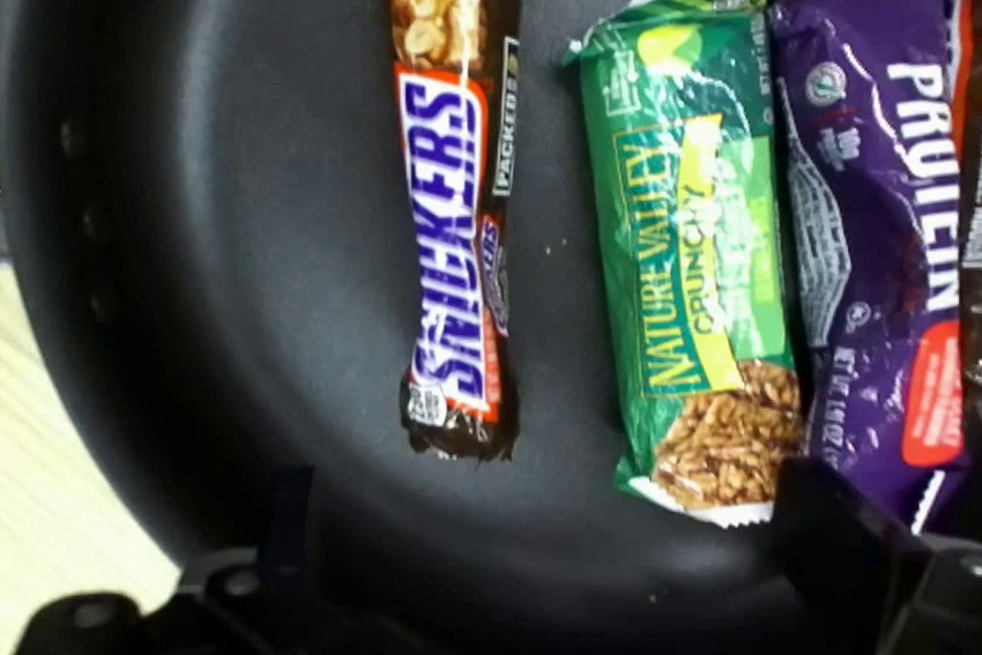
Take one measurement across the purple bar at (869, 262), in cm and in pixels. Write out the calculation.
True span ≈ 3.7 cm
Endpoints: (796, 262), (959, 262)
Span in pixels = 959 - 796 = 163 px
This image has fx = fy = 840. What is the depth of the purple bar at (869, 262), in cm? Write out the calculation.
Distance = focal length * true span / span in pixels = 840 * 3.7 / 163 = 19.1 cm
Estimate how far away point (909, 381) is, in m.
0.20
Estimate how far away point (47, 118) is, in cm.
18.5
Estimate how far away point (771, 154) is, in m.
0.20
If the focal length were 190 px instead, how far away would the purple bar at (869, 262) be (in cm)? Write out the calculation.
Distance = focal length * true span / span in pixels = 190 * 3.7 / 163 = 4.3 cm
